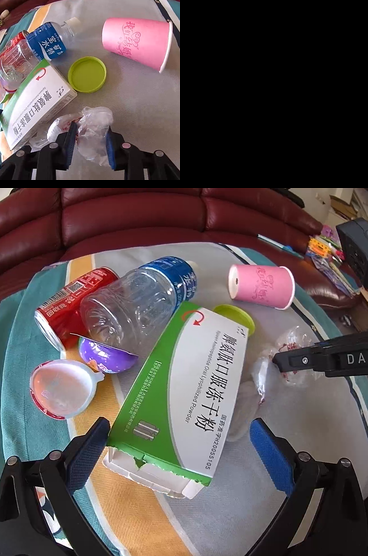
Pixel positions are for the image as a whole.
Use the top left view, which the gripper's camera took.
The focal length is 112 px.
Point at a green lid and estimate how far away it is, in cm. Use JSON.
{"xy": [87, 74], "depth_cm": 16.2}
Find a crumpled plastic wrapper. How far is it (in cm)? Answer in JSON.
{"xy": [93, 123], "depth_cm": 11.0}
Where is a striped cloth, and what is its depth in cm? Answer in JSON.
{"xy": [128, 107], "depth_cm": 14.1}
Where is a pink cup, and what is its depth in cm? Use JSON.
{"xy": [138, 43], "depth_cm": 10.5}
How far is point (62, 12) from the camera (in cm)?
22.8
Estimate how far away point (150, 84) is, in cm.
13.9
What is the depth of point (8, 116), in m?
0.146
